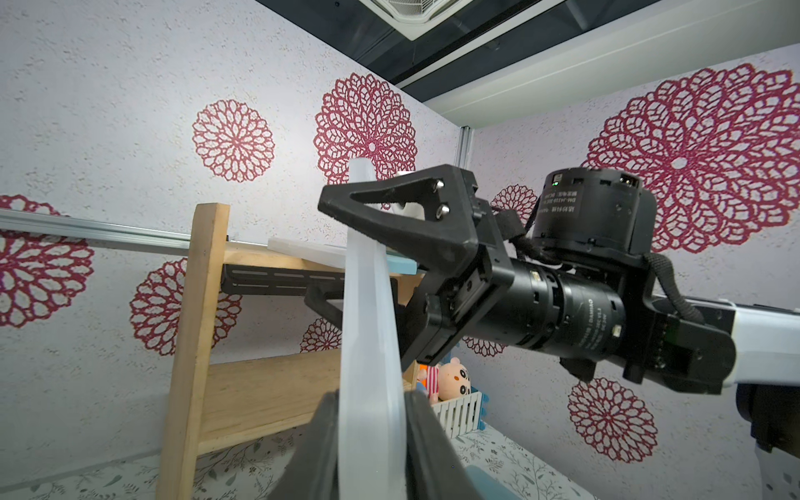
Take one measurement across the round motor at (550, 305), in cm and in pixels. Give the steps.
True size ≈ 4.8 cm
Edges: (540, 350), (559, 271)
Apparent size = √((559 - 540)² + (350 - 271)²) = 81 px
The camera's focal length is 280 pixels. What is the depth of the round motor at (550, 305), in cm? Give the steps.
Distance from the camera = focal length · true size / apparent size = 280 · 4.8 / 81 = 16.6 cm
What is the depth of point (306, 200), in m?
0.727
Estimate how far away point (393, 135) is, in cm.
86.0
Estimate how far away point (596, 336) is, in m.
0.168
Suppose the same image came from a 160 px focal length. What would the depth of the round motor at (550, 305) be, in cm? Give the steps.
Distance from the camera = focal length · true size / apparent size = 160 · 4.8 / 81 = 9.5 cm
